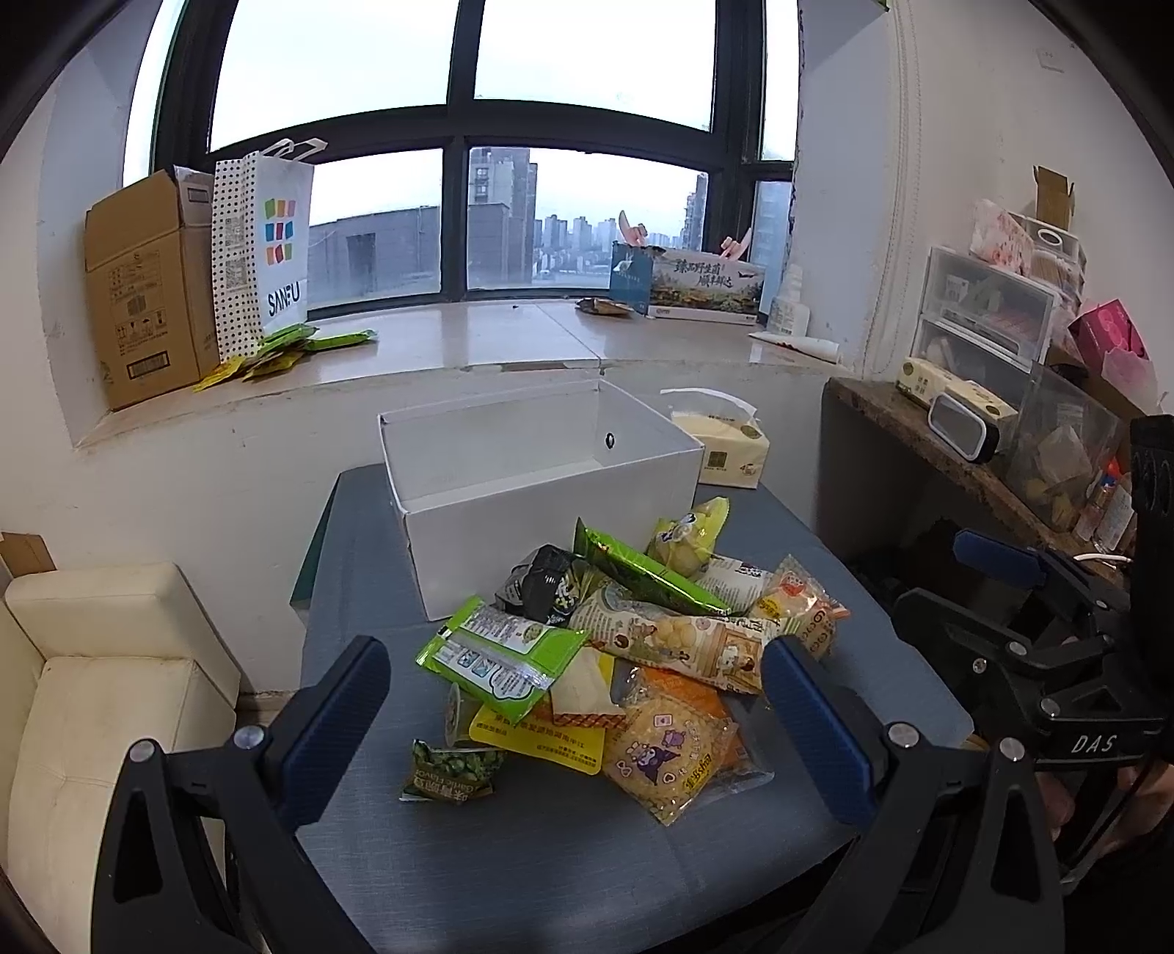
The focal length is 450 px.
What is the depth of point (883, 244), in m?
0.61
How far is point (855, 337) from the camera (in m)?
0.74
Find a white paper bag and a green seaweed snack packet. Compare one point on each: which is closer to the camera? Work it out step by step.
White paper bag: at (263, 190), depth: about 50.4 cm
Green seaweed snack packet: at (650, 581), depth: about 34.1 cm
Compare the depths: 34.1 < 50.4
Closer: green seaweed snack packet
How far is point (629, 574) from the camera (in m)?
0.35
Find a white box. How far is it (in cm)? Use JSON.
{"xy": [536, 465], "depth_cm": 59.0}
